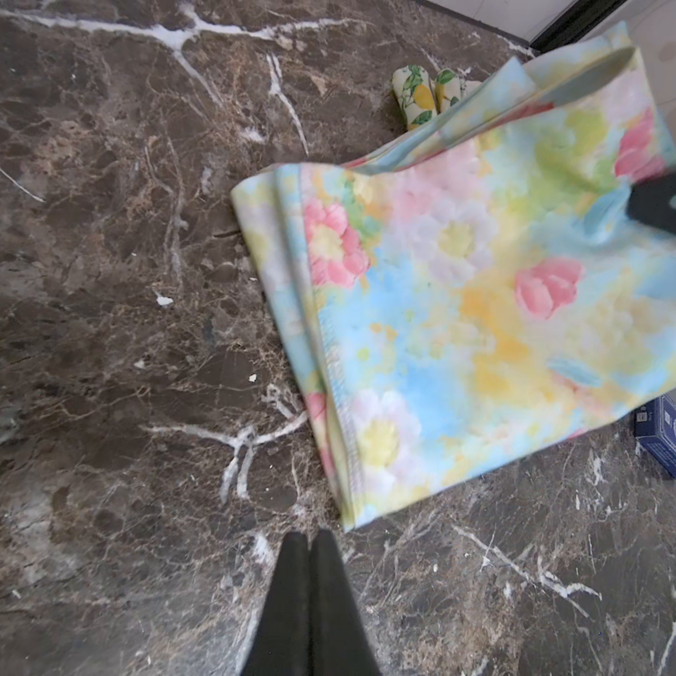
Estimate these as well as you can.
Prompt: To drop the small blue box seen at (x=666, y=432) out of the shot soonest, which way should the camera pan, left or right?
Response: Left

Prompt: Someone directly behind the camera, looking where it looks, wants to face the small blue box seen at (x=666, y=432). Should they turn right or left?
Response: Right

